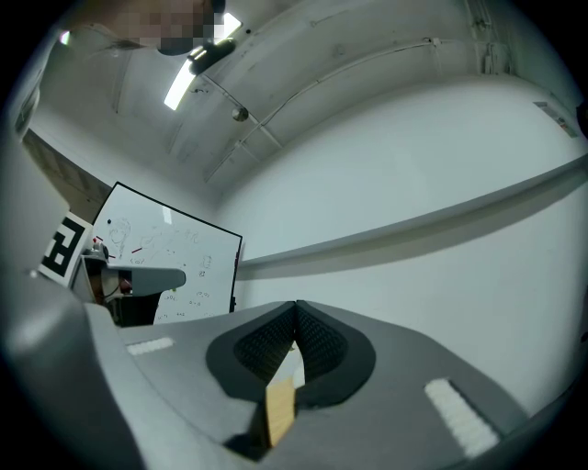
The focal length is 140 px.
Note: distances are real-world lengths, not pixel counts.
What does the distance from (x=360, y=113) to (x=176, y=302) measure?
2.24 meters

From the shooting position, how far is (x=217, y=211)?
7.540 feet

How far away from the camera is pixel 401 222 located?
57.7 cm

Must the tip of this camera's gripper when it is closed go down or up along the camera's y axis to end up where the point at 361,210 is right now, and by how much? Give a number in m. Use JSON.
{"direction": "up", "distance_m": 0.173}

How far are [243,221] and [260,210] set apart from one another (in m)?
0.30

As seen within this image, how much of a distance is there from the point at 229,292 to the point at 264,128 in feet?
5.97

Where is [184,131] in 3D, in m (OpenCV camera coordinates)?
(-1.745, -1.563, 1.499)

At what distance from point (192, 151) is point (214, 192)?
857mm

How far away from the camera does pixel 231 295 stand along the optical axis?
100.9cm

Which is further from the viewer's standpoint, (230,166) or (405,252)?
(230,166)

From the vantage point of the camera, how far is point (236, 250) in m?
1.18

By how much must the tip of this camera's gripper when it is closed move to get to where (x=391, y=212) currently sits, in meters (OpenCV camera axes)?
(0.479, -0.153, 0.503)

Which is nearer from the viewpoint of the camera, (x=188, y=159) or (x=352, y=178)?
(x=352, y=178)

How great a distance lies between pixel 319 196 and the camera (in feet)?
3.12

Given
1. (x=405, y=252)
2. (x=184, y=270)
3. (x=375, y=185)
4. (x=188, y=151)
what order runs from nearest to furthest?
(x=405, y=252) < (x=375, y=185) < (x=184, y=270) < (x=188, y=151)

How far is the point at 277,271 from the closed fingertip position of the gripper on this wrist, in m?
1.05

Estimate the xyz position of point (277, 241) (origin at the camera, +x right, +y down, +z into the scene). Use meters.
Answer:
(-0.150, 0.070, 1.024)

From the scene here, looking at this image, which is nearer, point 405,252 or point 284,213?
point 405,252

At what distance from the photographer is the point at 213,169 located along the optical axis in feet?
7.08

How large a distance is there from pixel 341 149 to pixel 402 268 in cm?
98.3

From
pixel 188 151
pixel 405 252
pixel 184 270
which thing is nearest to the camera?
pixel 405 252

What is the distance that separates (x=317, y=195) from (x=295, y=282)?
650 mm

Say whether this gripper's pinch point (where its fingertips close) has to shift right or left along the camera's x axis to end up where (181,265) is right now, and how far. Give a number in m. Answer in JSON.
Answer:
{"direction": "left", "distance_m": 0.809}

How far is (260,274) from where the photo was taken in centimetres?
121.4

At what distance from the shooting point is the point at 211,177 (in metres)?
2.20

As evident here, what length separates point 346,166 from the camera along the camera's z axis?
905 mm

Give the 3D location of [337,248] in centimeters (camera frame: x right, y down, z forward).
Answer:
(26.4, 10.3, 87.7)
